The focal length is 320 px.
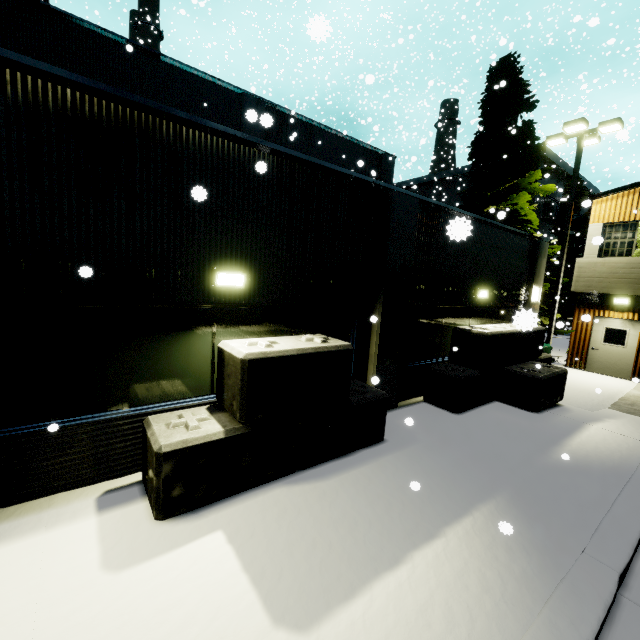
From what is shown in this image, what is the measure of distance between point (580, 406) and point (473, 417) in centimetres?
433

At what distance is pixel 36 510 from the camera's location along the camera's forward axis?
383 centimetres

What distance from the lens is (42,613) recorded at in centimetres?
272

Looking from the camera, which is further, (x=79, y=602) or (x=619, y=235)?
(x=619, y=235)

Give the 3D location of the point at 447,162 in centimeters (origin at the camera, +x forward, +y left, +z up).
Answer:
(4303, -1715, 2118)

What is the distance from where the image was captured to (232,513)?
4.00 metres

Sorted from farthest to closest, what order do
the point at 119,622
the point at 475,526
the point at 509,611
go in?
1. the point at 475,526
2. the point at 509,611
3. the point at 119,622

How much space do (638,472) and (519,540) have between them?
356 centimetres

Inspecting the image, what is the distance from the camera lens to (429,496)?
180 inches

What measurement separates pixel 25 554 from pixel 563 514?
6.45m

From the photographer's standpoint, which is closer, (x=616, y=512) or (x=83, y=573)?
(x=83, y=573)

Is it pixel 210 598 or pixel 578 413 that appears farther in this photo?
pixel 578 413

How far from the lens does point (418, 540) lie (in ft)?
12.4

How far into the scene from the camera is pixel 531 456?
5.93 m

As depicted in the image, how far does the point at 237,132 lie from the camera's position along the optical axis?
15.0 ft

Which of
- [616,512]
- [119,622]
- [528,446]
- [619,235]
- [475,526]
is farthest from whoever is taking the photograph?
[619,235]

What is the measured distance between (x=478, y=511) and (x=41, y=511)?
551cm

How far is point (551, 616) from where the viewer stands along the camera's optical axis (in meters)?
2.96

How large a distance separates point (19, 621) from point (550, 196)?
137 ft

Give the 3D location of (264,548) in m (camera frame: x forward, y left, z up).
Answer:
(3.52, 0.61, -2.51)

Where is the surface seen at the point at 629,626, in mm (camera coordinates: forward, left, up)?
(3139, -3036, -3006)

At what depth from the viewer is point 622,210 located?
13.3m

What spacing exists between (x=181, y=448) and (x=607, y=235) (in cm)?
1800
